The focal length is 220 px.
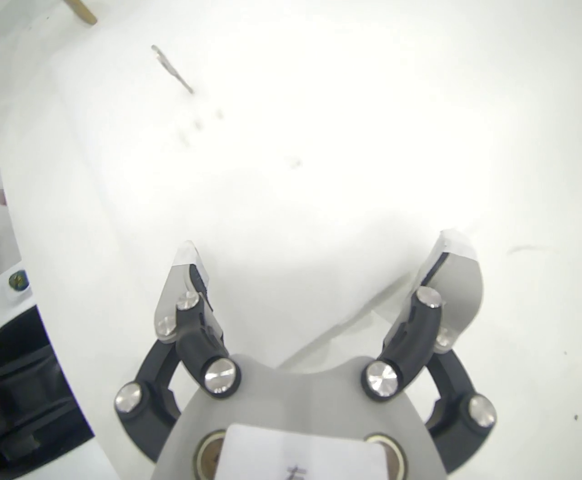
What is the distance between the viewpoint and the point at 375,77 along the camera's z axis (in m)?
0.15

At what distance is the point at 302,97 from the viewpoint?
0.15 m

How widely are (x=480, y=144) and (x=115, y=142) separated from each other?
254 millimetres

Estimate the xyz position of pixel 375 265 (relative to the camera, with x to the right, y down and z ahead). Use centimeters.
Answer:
(4.4, 2.0, 13.0)

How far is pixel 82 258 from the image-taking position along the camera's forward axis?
138 mm

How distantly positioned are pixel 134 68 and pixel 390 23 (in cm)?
20.3

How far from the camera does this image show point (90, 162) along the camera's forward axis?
0.15m

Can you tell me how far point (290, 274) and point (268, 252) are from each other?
0.02m

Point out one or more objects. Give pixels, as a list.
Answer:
- thin silver key (172, 70)

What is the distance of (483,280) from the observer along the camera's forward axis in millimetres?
126

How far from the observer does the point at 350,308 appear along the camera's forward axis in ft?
0.41

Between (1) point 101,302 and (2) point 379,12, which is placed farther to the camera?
(2) point 379,12

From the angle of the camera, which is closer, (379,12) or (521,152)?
(521,152)

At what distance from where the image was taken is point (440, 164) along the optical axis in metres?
0.14

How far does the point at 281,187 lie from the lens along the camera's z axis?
13.9cm

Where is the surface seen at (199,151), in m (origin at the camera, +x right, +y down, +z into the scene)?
(-0.069, -0.055, 0.145)

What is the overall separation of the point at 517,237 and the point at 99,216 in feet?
0.89
